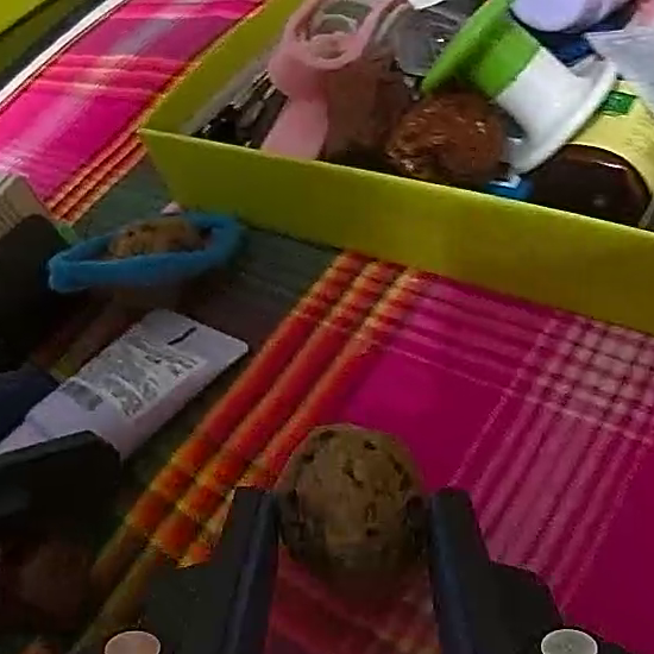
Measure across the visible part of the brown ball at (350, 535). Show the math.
Physical size ≈ 2.9 cm
Endpoints: (350, 426), (350, 596)
Size in the image = 596 - 426 = 170 px
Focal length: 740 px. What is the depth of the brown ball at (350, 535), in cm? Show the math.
Distance = focal length * physical size / size in the image = 740 * 2.9 / 170 = 12.6 cm
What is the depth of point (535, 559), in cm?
13.0
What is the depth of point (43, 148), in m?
0.30
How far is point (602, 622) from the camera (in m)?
0.12
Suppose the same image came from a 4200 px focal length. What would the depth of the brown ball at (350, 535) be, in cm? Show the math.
Distance = focal length * physical size / size in the image = 4200 * 2.9 / 170 = 71.6 cm
